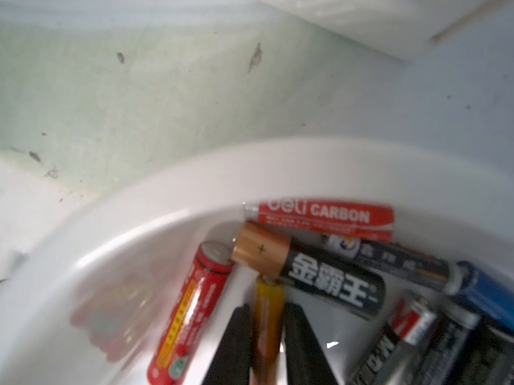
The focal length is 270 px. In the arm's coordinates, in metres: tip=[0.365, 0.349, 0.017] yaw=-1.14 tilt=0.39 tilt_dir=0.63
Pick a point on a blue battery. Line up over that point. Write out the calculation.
Blue battery: pixel (483, 292)
Where the gripper would land: (260, 314)
Error right in the image ≈ 0.072 m
Error up in the image ≈ 0.014 m
Image right, in the arm's axes = (cos(yaw), sin(yaw)) = (cos(-1.14), sin(-1.14)) = (0.418, -0.909)
Image up, in the arm's axes = (-sin(yaw), cos(yaw)) = (0.909, 0.418)
Move = error right · image right + error up · image up = 0.072 · (0.418, -0.909) + 0.014 · (0.909, 0.418) = (0.043, -0.060) m
New position = tip + move = (0.365, 0.349) + (0.043, -0.060) = (0.408, 0.289) m
Distance to move = √(0.043² + (-0.060)²) = 0.074 m
Lined up to begin with (within 0.02 m)? 0.074 ≥ 0.02, so no
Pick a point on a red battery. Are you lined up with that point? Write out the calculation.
Red battery: pixel (211, 269)
Where the gripper would land: (260, 314)
Error right in the image ≈ -0.015 m
Error up in the image ≈ 0.021 m
Image right, in the arm's axes = (cos(yaw), sin(yaw)) = (cos(-1.14), sin(-1.14)) = (0.418, -0.909)
Image up, in the arm's axes = (-sin(yaw), cos(yaw)) = (0.909, 0.418)
Move = error right · image right + error up · image up = -0.015 · (0.418, -0.909) + 0.021 · (0.909, 0.418) = (0.013, 0.022) m
New position = tip + move = (0.365, 0.349) + (0.013, 0.022) = (0.378, 0.371) m
Distance to move = √(0.013² + 0.022²) = 0.026 m
Lined up (within 0.02 m)? 0.026 ≥ 0.02, so no
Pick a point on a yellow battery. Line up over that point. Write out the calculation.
Yellow battery: pixel (269, 290)
Where the gripper would land: (260, 314)
Error right in the image ≈ 0.004 m
Error up in the image ≈ 0.016 m
Image right, in the arm's axes = (cos(yaw), sin(yaw)) = (cos(-1.14), sin(-1.14)) = (0.418, -0.909)
Image up, in the arm's axes = (-sin(yaw), cos(yaw)) = (0.909, 0.418)
Move = error right · image right + error up · image up = 0.004 · (0.418, -0.909) + 0.016 · (0.909, 0.418) = (0.016, 0.003) m
New position = tip + move = (0.365, 0.349) + (0.016, 0.003) = (0.381, 0.352) m
Distance to move = √(0.016² + 0.003²) = 0.016 m
Lined up to begin with (within 0.02 m)? 0.016 < 0.02, so yes
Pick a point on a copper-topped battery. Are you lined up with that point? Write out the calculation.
Copper-topped battery: pixel (261, 251)
Where the gripper would land: (260, 314)
Error right in the image ≈ 0.002 m
Error up in the image ≈ 0.028 m
Image right, in the arm's axes = (cos(yaw), sin(yaw)) = (cos(-1.14), sin(-1.14)) = (0.418, -0.909)
Image up, in the arm's axes = (-sin(yaw), cos(yaw)) = (0.909, 0.418)
Move = error right · image right + error up · image up = 0.002 · (0.418, -0.909) + 0.028 · (0.909, 0.418) = (0.026, 0.010) m
New position = tip + move = (0.365, 0.349) + (0.026, 0.010) = (0.391, 0.359) m
Distance to move = √(0.026² + 0.010²) = 0.028 m
Lined up (within 0.02 m)? 0.028 ≥ 0.02, so no
